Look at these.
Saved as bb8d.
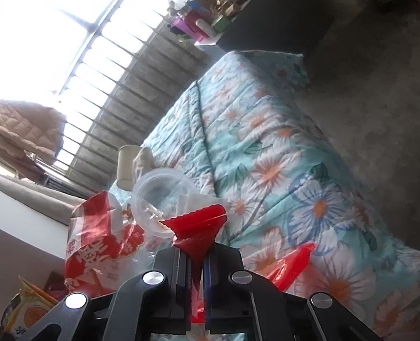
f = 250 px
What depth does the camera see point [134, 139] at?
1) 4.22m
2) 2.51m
2
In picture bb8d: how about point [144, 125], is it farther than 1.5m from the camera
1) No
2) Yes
2
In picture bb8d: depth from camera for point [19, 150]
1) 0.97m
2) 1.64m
2
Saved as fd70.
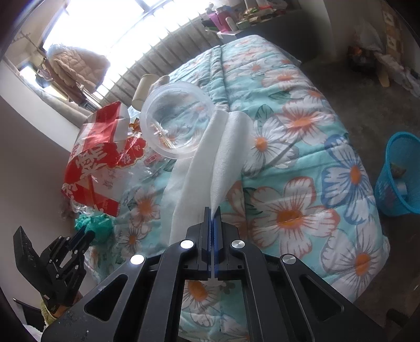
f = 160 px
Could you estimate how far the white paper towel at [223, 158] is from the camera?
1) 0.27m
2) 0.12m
2
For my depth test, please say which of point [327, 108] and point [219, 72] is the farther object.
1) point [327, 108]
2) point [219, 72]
2
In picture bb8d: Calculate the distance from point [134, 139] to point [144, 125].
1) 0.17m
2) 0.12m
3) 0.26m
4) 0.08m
1
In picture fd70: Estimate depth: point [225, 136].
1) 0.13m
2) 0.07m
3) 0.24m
1
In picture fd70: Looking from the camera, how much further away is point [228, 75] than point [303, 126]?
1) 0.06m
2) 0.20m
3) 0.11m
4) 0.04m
3
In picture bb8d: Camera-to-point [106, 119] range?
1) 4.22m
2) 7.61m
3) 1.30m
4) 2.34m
4
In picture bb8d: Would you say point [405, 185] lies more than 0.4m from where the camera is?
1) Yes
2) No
1
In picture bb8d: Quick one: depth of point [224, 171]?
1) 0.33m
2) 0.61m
1
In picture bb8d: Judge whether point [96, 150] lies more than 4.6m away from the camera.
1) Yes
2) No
2
